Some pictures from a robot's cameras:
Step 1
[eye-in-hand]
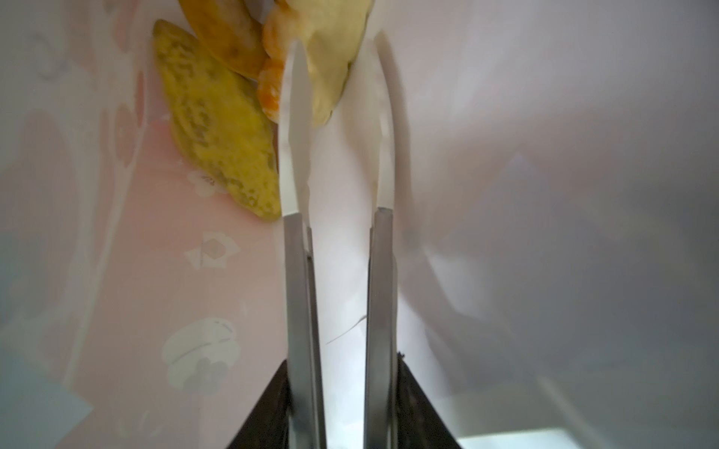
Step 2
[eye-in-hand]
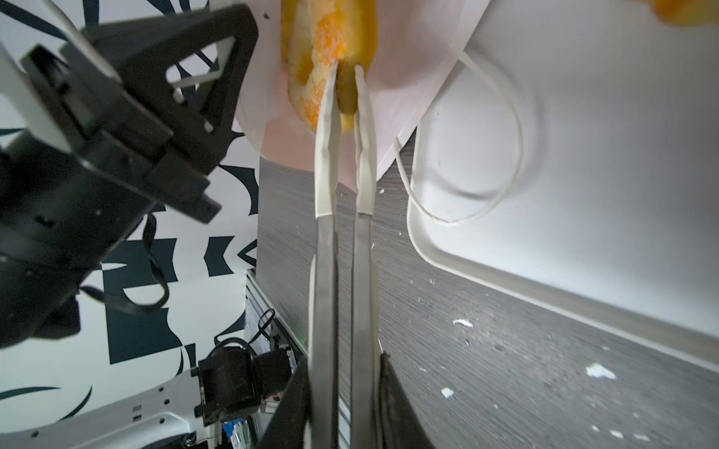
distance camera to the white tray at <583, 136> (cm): 13
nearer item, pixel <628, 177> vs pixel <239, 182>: pixel <628, 177>
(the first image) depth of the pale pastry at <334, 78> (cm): 16
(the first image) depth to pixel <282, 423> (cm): 7
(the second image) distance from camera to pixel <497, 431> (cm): 18
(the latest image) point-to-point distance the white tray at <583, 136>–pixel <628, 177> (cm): 3
